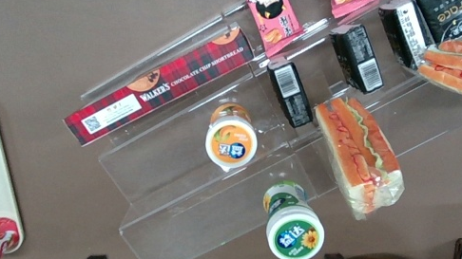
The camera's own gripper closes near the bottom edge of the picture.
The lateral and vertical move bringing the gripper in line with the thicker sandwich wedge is 11.7 cm right and 0.9 cm up.
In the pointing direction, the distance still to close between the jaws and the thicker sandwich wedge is 18.5 cm.
